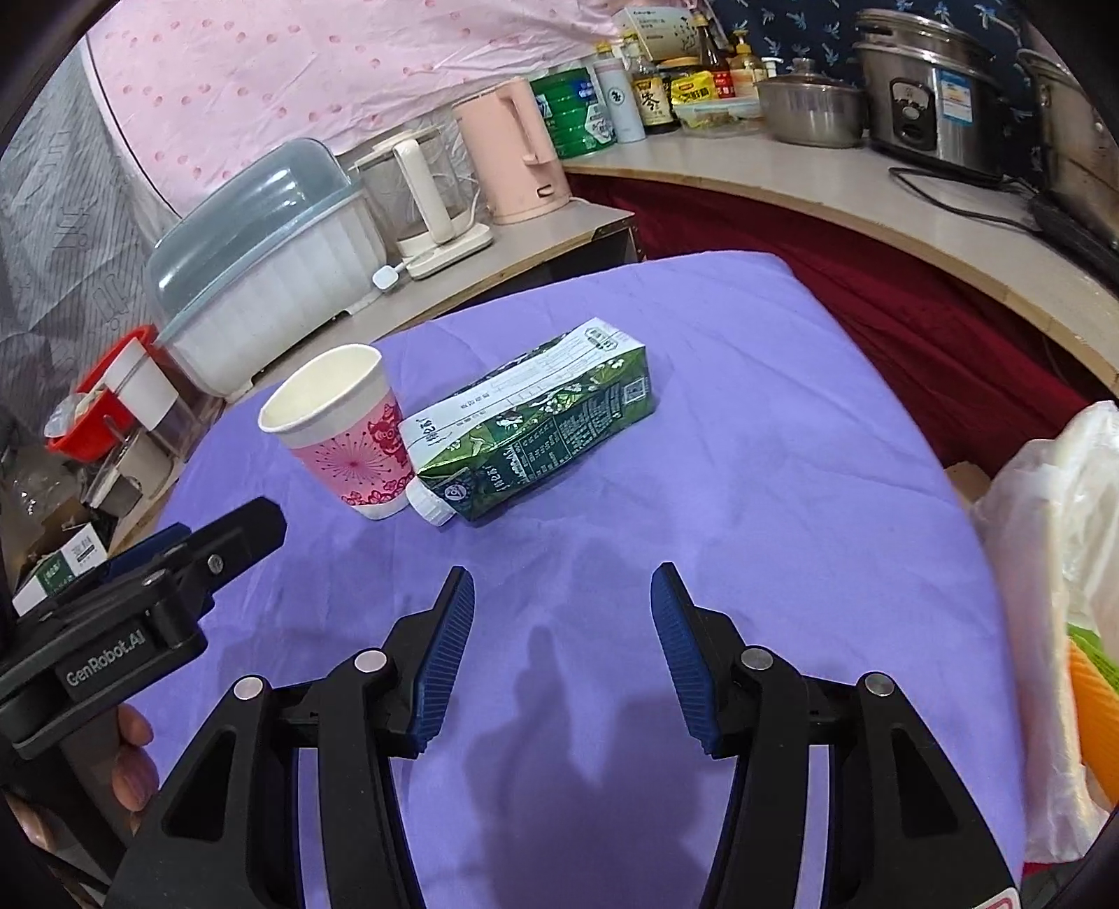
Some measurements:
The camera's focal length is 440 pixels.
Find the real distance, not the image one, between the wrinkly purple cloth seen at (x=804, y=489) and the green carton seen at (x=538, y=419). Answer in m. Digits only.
0.123
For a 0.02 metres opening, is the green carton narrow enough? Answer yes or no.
No.
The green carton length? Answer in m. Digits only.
0.133
